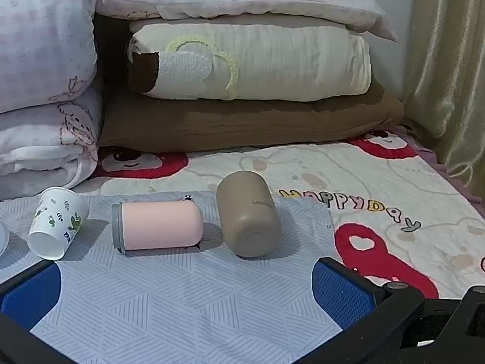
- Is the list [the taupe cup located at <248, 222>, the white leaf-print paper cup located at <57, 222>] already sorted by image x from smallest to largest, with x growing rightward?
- No.
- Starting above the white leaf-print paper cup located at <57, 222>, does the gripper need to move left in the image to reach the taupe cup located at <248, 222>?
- No.
